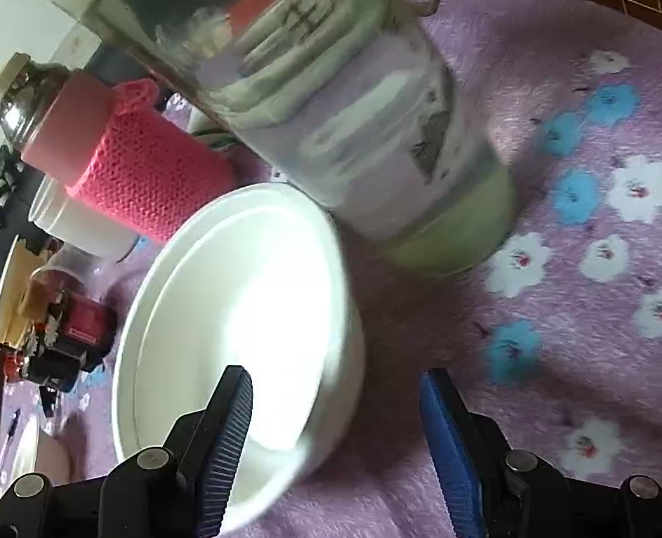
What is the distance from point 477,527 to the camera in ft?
0.212

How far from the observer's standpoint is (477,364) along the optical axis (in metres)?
0.154

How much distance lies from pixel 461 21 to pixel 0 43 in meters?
1.607

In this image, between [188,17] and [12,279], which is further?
[12,279]

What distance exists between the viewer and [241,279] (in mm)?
217

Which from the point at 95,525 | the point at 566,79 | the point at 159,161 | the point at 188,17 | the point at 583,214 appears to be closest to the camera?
the point at 95,525

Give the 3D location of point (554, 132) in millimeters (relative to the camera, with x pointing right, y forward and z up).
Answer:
(100, 169, 62)

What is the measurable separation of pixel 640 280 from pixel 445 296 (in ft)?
0.264

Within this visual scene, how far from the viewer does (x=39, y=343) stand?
360 millimetres

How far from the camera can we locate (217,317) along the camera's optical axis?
0.224m

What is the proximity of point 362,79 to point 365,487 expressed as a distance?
14.9cm

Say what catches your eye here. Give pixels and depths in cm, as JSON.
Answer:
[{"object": "bowl", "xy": [234, 336], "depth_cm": 22.2}]

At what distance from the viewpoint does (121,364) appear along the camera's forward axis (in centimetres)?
20.7

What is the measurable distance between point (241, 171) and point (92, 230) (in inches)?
6.92

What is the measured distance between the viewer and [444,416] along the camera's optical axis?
9.4 centimetres

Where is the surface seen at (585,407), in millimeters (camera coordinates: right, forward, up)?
(86, 122, -46)

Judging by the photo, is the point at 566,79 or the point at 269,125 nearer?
the point at 269,125

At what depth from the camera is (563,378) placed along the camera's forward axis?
0.432 ft
